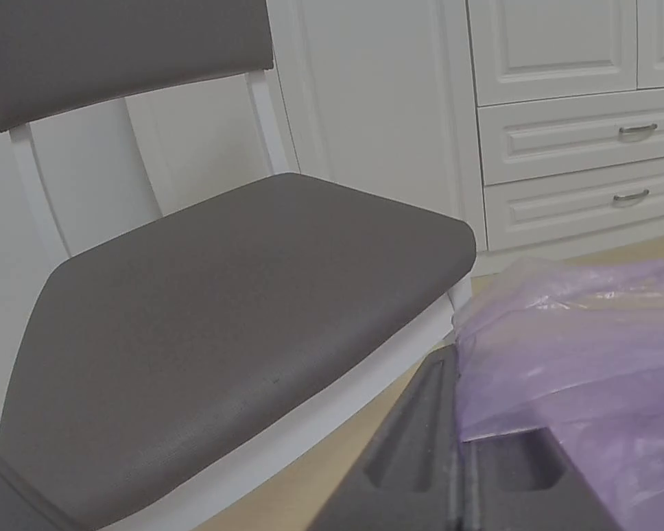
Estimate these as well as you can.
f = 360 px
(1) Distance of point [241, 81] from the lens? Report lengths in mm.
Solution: 701 mm
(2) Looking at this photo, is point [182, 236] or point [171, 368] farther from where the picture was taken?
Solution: Point [182, 236]
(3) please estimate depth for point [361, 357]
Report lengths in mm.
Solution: 229 mm
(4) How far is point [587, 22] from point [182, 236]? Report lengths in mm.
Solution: 808 mm
